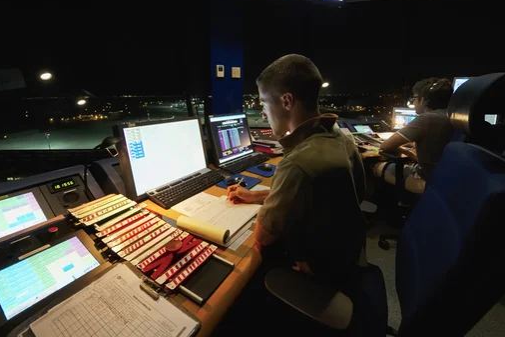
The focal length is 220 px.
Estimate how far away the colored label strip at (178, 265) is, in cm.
72.4
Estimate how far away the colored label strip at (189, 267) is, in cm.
72.7
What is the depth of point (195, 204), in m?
1.193
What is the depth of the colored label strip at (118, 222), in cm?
86.5
